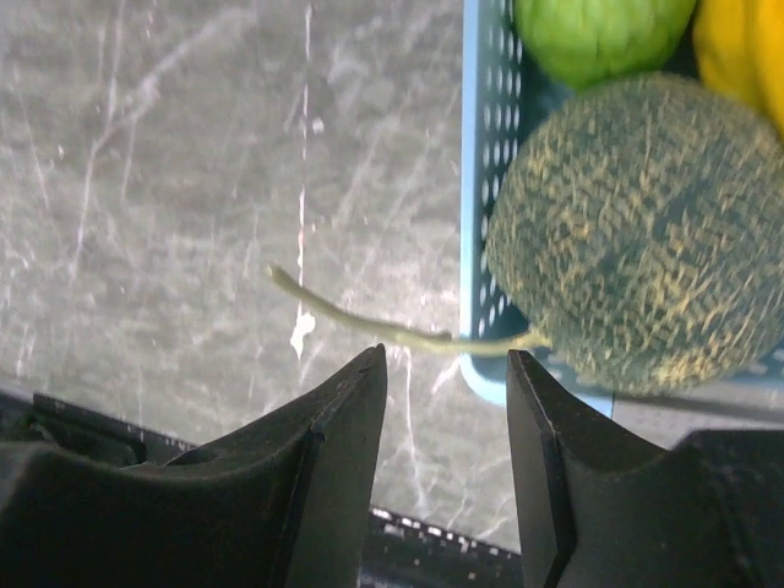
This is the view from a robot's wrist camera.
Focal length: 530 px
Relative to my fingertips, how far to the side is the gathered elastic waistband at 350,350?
I can't find the gathered elastic waistband in this picture.
